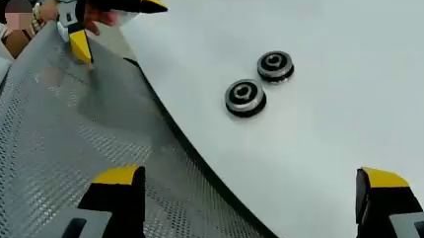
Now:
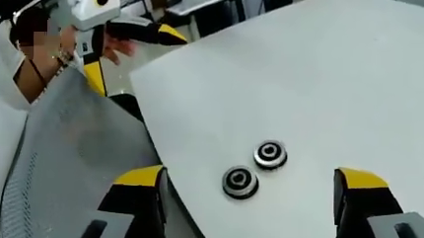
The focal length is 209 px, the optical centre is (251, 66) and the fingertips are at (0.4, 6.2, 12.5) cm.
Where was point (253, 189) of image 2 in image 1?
[260, 103]
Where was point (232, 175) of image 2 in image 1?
[235, 89]
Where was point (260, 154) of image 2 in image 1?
[264, 64]
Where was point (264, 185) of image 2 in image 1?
[271, 98]
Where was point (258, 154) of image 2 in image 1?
[262, 65]
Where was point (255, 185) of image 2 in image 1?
[262, 98]
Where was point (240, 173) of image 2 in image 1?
[244, 86]
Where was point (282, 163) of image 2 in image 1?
[289, 74]
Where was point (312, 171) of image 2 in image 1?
[320, 89]
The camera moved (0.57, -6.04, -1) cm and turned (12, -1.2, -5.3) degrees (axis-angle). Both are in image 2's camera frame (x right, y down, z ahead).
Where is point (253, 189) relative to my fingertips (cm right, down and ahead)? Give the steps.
In image 1: (260, 103)
Lens distortion: too large to triangulate
Estimated depth ≈ 21.8 cm
Right of the camera ≈ 0.3 cm
Down from the camera ≈ 14.5 cm
From the fingertips = (right, down, depth) - fingertips = (0.3, 14.5, 21.8) - (0.4, 6.2, 12.5) = (-0.1, 8.3, 9.3) cm
Would the fingertips close on that exact spot? no
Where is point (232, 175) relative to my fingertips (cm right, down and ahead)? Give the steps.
In image 1: (235, 89)
Lens distortion: too large to triangulate
Estimated depth ≈ 23.3 cm
Right of the camera ≈ -2.4 cm
Down from the camera ≈ 13.4 cm
From the fingertips = (right, down, depth) - fingertips = (-2.4, 13.4, 23.3) - (0.4, 6.2, 12.5) = (-2.8, 7.2, 10.8) cm
Would the fingertips close on that exact spot? no
